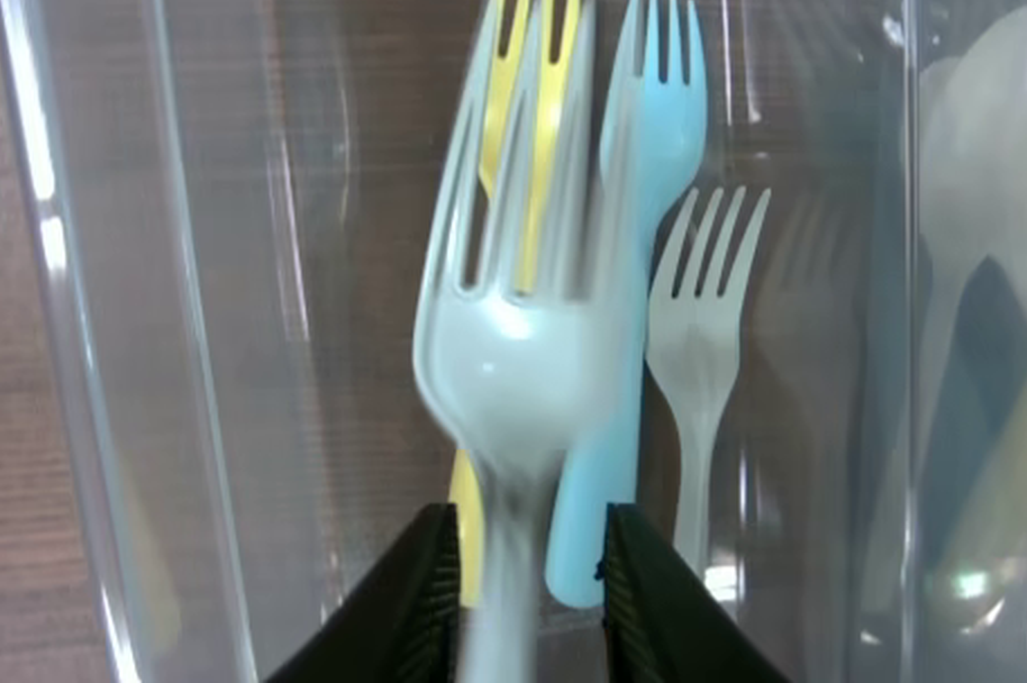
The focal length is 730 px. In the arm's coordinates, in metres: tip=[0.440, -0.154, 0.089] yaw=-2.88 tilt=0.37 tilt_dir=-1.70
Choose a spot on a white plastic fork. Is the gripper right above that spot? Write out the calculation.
White plastic fork: at (695, 311)
Spot straight below the gripper: (480, 370)
Error right in the picture ≈ 0.058 m
Error up in the picture ≈ 0.015 m
Picture right, in the arm's axes = (cos(yaw), sin(yaw)) = (cos(-2.88), sin(-2.88)) = (-0.966, -0.259)
Picture up, in the arm's axes = (-sin(yaw), cos(yaw)) = (0.259, -0.966)
Move = error right × picture right + error up × picture up = 0.058 × (-0.966, -0.259) + 0.015 × (0.259, -0.966) = (-0.052, -0.030) m
Goal = tip + move = (0.440, -0.154) + (-0.052, -0.030) = (0.388, -0.184) m
Length of the move = √((-0.052)² + (-0.030)²) = 0.060 m
Lined up (within 0.02 m)? 0.060 ≥ 0.02, so no
